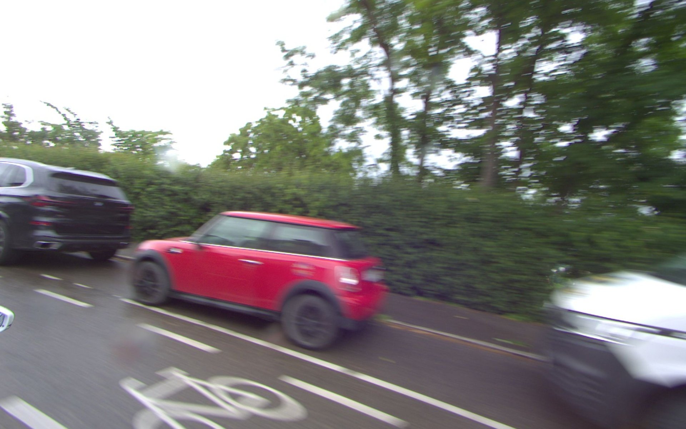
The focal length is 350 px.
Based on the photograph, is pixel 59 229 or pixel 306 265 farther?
pixel 59 229

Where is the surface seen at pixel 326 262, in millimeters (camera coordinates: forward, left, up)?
(4002, 208, -422)

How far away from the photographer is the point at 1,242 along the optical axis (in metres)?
5.80

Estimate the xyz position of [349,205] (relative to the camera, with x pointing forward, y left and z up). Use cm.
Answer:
(797, -10, 41)

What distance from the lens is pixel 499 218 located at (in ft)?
21.8

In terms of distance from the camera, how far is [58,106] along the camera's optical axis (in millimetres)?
16787

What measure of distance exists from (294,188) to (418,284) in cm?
350

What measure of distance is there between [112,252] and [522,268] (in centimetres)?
822

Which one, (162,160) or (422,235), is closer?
(422,235)

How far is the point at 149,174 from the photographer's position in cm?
1011

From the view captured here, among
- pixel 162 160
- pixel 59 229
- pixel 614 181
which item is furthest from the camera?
pixel 162 160

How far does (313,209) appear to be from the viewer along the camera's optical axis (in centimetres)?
791

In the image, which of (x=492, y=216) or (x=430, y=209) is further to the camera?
(x=430, y=209)

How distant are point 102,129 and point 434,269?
64.1ft

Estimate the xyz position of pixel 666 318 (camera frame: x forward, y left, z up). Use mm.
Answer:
(2358, -2156, -607)

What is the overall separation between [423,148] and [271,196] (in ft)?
14.9

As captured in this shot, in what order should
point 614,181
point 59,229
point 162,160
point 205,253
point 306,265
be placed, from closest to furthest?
point 306,265 < point 205,253 < point 59,229 < point 614,181 < point 162,160

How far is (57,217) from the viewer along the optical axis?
19.2 feet

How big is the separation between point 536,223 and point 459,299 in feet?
6.48

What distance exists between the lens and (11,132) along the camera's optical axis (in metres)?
14.8

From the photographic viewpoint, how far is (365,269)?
14.2 feet

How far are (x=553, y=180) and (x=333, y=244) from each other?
7544 mm

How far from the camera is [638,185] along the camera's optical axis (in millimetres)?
6344
